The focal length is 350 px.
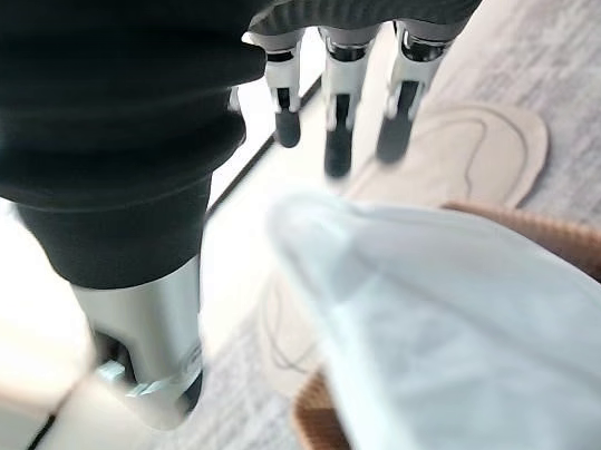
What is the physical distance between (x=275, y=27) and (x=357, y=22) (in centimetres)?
2.3

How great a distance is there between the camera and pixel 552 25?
73.7 cm

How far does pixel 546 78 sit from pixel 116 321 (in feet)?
2.72

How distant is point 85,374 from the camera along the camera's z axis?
74.10 inches

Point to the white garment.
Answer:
(459,324)

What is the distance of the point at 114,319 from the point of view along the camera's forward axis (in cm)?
8.1

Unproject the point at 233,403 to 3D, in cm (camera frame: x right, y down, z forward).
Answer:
(-15.0, 40.6, 78.8)

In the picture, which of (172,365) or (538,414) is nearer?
(172,365)

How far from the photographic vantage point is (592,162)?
1.721ft

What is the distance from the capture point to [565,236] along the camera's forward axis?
305mm

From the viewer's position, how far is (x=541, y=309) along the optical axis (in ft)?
0.73

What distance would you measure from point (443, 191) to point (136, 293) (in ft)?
2.30

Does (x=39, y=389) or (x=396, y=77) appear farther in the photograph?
(x=39, y=389)

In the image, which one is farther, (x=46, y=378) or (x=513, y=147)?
(x=46, y=378)

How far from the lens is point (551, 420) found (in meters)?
0.18

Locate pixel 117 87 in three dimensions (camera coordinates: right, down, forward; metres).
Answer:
(-0.025, -0.019, 0.047)

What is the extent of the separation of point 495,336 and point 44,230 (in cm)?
24.6

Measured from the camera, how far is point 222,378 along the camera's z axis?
87.7 centimetres
